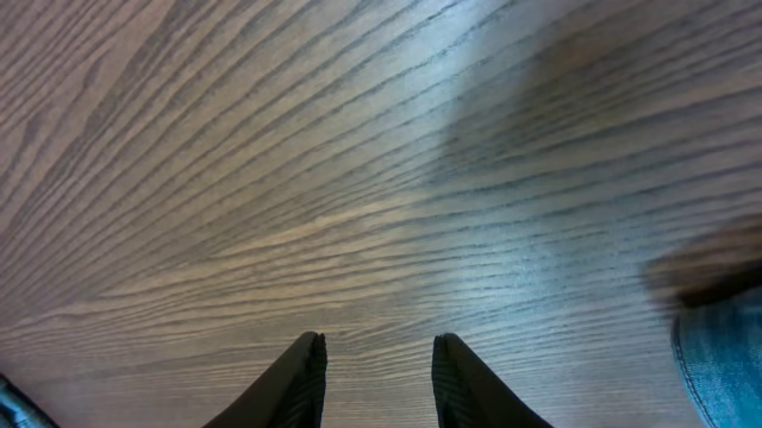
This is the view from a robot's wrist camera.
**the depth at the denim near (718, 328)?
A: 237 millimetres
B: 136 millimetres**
B: 136 millimetres

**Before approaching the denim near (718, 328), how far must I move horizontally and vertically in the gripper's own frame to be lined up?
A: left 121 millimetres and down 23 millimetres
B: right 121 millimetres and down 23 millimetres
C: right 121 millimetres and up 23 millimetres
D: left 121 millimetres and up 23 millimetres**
B: right 121 millimetres and down 23 millimetres

